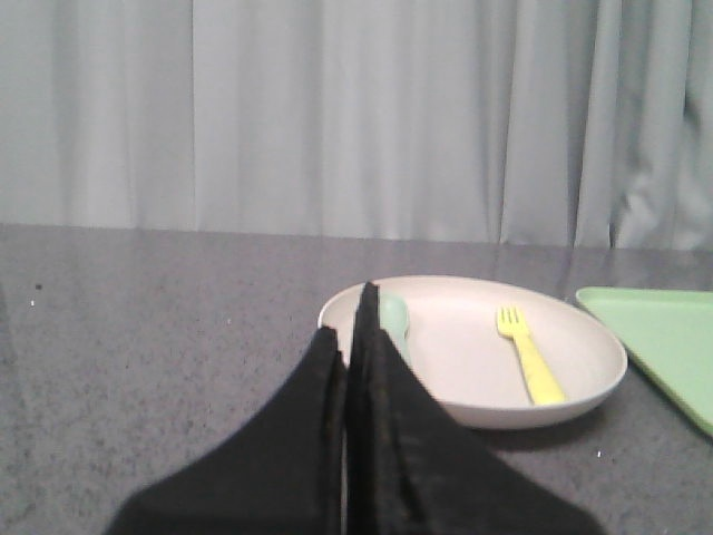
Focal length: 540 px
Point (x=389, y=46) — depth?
730 mm.
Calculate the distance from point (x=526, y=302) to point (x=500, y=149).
332 mm.
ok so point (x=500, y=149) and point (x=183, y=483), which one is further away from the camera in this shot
Point (x=500, y=149).
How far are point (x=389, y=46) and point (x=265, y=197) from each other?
268 mm.
